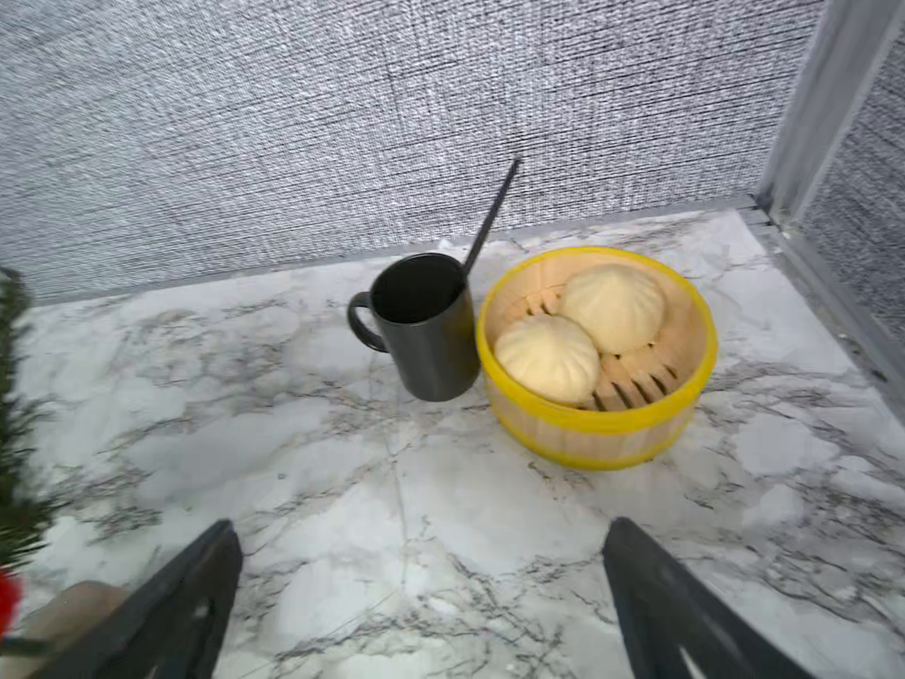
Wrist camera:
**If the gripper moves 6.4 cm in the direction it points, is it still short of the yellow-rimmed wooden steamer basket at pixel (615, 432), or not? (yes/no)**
yes

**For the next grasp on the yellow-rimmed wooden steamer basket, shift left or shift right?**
right

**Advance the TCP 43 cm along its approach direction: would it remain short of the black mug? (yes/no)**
no

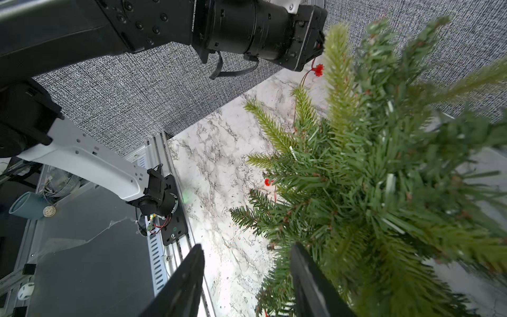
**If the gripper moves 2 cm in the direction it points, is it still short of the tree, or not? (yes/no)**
yes

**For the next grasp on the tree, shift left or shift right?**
right

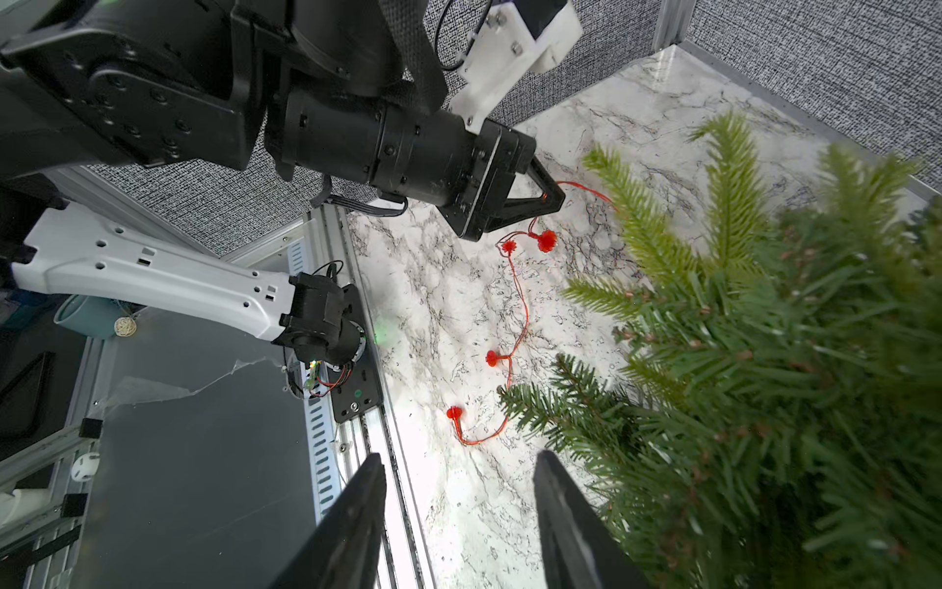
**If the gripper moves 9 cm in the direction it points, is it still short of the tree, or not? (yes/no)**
no

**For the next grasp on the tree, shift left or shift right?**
right

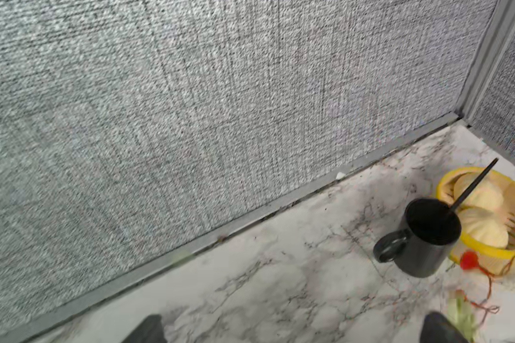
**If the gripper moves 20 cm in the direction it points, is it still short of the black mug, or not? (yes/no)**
yes

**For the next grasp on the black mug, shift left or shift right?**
right

